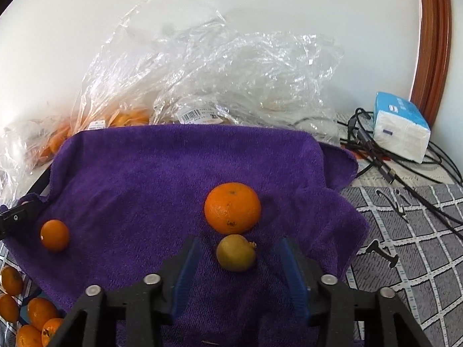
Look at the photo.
Q: Suppose the image is cut down the middle and the two halves trade places. Would the part of the purple towel seen at <156, 174> then sit in the right-hand half?
A: yes
Q: To hold on to the purple towel seen at <156, 174> for as long as possible while panning, which way should the camera go, left or right?
A: left
